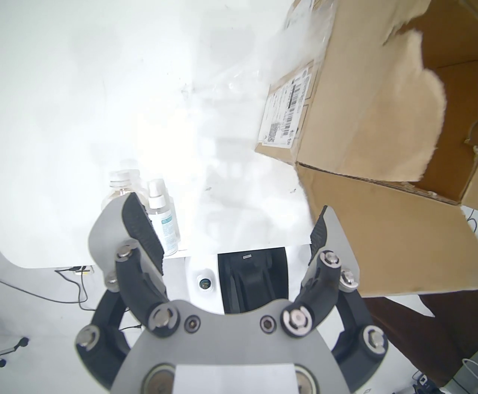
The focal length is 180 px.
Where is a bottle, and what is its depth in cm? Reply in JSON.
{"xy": [160, 213], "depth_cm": 30.6}
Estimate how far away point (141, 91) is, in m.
0.271
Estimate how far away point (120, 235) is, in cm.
8.4
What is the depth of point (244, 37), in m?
0.270
